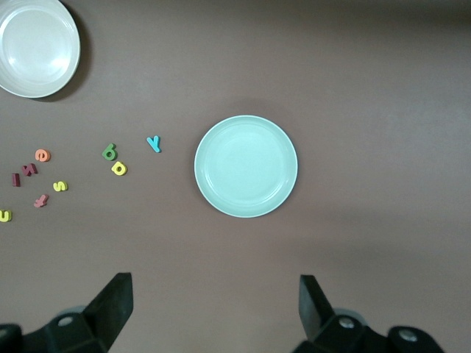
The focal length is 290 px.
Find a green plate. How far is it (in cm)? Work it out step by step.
Location: (246, 159)
Edge pixels: (194, 166), (296, 166)
Apparent size = 296 - 194 = 102 px
True size ≈ 19.8 cm
Depth = focal length · true size / apparent size = 290 · 19.8 / 102 = 56.3 cm
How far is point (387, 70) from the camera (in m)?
0.542
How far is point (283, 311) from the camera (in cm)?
61.5
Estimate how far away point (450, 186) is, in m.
0.565
